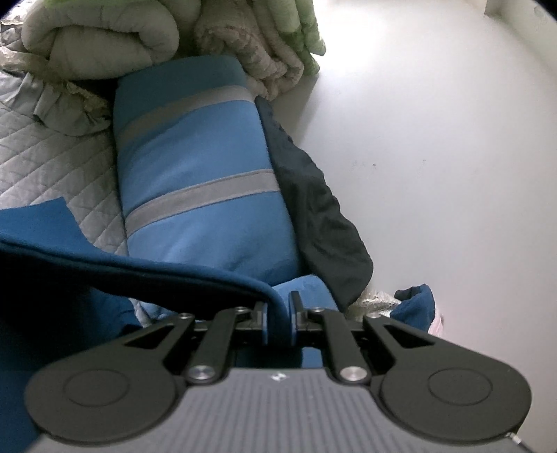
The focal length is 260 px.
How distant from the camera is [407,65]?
0.681m

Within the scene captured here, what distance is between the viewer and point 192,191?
0.418 m

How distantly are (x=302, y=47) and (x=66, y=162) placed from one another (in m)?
0.692

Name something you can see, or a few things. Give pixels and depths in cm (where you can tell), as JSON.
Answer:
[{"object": "quilted bed cover", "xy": [52, 157]}, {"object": "white wall", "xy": [435, 139], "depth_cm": 63.3}, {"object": "dark garment", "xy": [313, 209], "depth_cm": 46.9}]

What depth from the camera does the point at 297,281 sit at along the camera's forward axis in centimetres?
42.2

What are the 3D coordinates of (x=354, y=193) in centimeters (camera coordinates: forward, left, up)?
(69.7, -21.7, 11.7)

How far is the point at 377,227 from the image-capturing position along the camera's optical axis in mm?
665

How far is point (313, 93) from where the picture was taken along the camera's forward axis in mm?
781

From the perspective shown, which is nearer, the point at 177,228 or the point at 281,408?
the point at 281,408

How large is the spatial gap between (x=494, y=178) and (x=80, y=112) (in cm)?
108.4

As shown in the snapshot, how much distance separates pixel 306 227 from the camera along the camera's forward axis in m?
0.447

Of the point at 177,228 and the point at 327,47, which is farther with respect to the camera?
the point at 327,47

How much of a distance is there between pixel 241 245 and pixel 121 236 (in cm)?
24.1

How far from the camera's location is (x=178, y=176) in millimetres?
421

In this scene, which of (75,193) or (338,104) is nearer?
(75,193)

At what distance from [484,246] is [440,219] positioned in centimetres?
16.2

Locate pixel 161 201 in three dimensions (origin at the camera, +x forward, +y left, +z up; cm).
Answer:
(41.4, 19.9, 5.9)

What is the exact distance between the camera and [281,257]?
43.0cm
